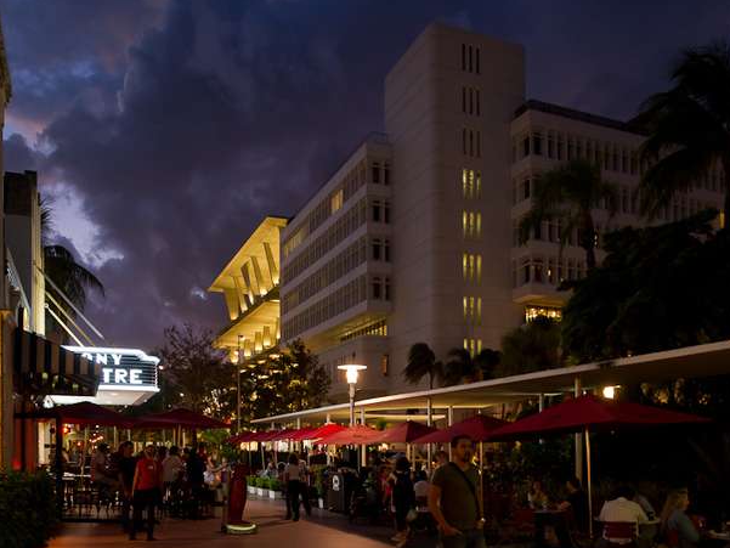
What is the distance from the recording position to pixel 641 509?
13.8 metres

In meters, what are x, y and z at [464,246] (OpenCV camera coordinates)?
(6.55, -1.84, 65.19)

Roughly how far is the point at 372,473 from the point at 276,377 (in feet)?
111

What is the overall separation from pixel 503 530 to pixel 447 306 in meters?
46.6

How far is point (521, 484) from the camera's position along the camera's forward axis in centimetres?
2082

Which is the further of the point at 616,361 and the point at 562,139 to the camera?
the point at 562,139

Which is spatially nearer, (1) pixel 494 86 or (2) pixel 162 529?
(2) pixel 162 529

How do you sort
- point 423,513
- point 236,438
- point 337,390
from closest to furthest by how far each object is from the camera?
point 423,513, point 236,438, point 337,390

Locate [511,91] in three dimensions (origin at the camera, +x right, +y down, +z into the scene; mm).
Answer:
(10228, -12691, 69012)

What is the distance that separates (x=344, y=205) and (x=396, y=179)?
20.4 ft

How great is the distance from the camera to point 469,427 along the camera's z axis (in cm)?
1812

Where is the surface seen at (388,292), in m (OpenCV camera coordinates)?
(1.63, 1.29, 69.92)

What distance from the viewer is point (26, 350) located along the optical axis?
57.3ft

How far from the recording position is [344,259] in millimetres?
74798

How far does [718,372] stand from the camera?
59.7 feet

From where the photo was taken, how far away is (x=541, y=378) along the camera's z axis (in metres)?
19.1

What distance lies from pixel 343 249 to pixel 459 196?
12.7m

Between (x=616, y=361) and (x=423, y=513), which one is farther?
(x=423, y=513)

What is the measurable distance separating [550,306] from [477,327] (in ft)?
20.3

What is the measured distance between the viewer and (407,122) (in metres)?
69.0

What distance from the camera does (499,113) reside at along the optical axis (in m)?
67.9

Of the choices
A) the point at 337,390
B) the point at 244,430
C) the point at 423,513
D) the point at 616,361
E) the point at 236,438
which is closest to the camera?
the point at 616,361

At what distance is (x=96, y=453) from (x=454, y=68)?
45432 mm
